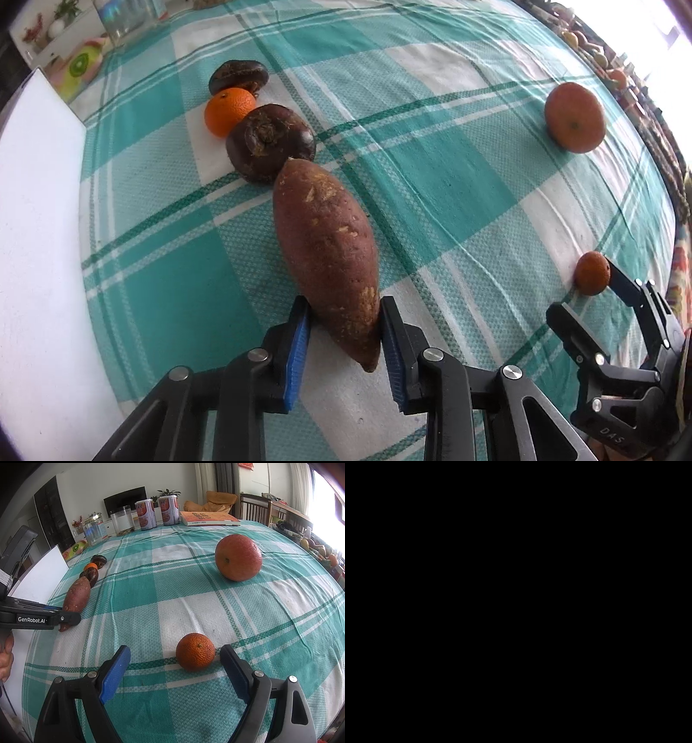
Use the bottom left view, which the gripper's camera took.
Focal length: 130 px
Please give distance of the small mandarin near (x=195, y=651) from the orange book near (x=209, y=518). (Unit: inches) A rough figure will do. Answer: About 18in
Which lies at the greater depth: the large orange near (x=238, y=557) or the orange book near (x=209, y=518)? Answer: The orange book
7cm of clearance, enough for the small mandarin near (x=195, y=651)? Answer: Yes
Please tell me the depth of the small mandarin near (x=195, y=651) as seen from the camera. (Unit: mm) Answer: About 96mm
